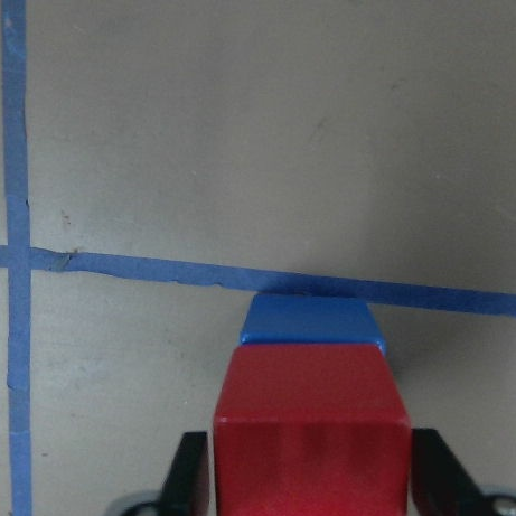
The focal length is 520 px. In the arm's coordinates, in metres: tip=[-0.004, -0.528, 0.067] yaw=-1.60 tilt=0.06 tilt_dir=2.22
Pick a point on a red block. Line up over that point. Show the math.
Red block: pixel (313, 431)
Where the gripper would land: (308, 456)
Gap right in the picture ≈ 0.001 m
Gap up in the picture ≈ 0.021 m
Picture right, in the arm's axes = (cos(yaw), sin(yaw)) = (cos(-1.60), sin(-1.60)) = (-0.029, -1.000)
Picture up, in the arm's axes = (-sin(yaw), cos(yaw)) = (1.000, -0.029)
Move = gap right × picture right + gap up × picture up = 0.001 × (-0.029, -1.000) + 0.021 × (1.000, -0.029) = (0.021, -0.002) m
New position = tip + move = (-0.004, -0.528) + (0.021, -0.002) = (0.017, -0.530) m
Length of the move = √(0.021² + (-0.002)²) = 0.021 m
Lined up before moving (within 0.02 m)? 0.021 ≥ 0.02, so no
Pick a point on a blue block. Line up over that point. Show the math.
Blue block: pixel (279, 318)
Where the gripper would land: (308, 456)
Gap right in the picture ≈ -0.009 m
Gap up in the picture ≈ 0.035 m
Picture right, in the arm's axes = (cos(yaw), sin(yaw)) = (cos(-1.60), sin(-1.60)) = (-0.029, -1.000)
Picture up, in the arm's axes = (-sin(yaw), cos(yaw)) = (1.000, -0.029)
Move = gap right × picture right + gap up × picture up = -0.009 × (-0.029, -1.000) + 0.035 × (1.000, -0.029) = (0.035, 0.008) m
New position = tip + move = (-0.004, -0.528) + (0.035, 0.008) = (0.031, -0.520) m
Length of the move = √(0.035² + 0.008²) = 0.036 m
Lined up before moving (within 0.02 m)? 0.036 ≥ 0.02, so no
